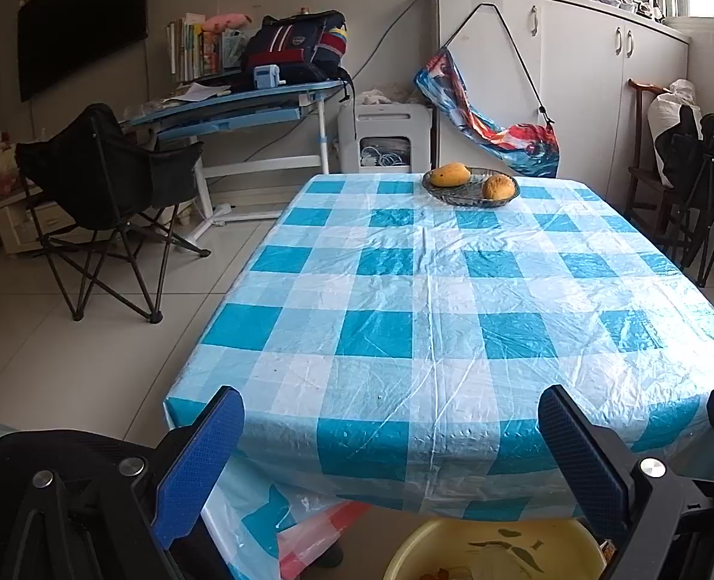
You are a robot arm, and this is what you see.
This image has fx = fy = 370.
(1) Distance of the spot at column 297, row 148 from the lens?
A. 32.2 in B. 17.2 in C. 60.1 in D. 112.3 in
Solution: C
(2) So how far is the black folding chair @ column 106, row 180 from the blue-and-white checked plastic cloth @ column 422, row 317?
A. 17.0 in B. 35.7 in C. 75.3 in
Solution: B
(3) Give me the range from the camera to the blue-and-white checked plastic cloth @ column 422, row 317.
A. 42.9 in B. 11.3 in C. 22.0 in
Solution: B
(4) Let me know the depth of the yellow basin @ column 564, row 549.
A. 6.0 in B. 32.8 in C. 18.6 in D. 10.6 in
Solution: D
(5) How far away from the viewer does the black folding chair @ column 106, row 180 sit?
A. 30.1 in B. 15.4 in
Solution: A
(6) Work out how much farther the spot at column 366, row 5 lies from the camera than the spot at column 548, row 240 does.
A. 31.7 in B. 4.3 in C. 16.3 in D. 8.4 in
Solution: A
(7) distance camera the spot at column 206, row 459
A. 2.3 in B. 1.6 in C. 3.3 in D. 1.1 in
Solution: C
